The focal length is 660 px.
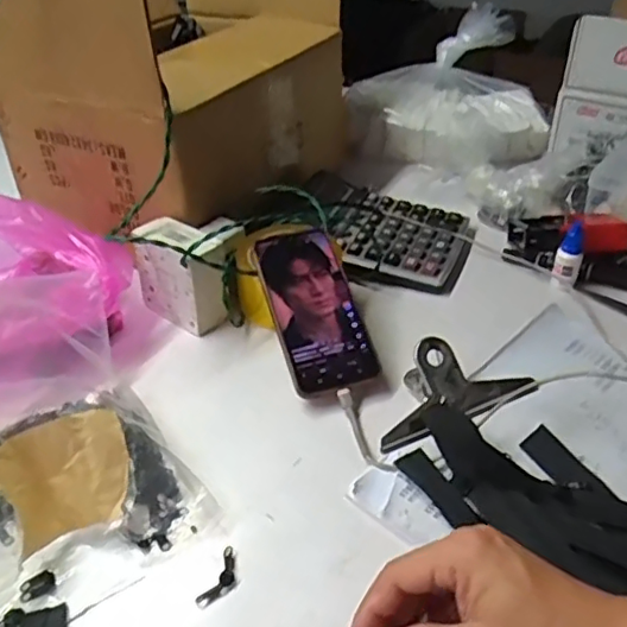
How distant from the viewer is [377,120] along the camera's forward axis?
0.911 m

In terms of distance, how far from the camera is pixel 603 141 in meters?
0.859

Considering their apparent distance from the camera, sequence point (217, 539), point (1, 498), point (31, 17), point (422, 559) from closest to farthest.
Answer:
point (422, 559) → point (1, 498) → point (217, 539) → point (31, 17)

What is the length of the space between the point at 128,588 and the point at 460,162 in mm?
667

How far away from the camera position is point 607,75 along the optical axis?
2.688 feet

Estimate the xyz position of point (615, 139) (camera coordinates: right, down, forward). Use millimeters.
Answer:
(385, -222, 845)

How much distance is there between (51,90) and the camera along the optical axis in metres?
0.643

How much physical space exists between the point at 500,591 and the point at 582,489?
0.170 metres

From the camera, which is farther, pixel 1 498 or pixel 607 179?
pixel 607 179

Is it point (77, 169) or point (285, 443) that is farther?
point (77, 169)

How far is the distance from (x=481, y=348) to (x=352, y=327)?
15.2 cm

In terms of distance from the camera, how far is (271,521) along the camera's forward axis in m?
0.467

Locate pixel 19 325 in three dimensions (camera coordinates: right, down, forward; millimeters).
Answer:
(-253, 11, 571)

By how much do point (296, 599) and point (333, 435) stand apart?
13.8 centimetres

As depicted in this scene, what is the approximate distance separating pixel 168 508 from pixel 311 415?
0.442 feet

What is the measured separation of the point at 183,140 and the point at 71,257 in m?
0.166

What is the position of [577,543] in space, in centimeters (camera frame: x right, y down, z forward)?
(17.1, 14.8, 42.9)

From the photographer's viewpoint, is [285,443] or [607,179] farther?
[607,179]

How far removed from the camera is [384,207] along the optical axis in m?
0.783

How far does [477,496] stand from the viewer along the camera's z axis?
46.7cm

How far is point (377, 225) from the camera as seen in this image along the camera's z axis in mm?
758

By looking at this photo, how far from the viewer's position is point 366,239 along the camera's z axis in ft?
2.335

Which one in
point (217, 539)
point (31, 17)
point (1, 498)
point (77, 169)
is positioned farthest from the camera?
point (77, 169)
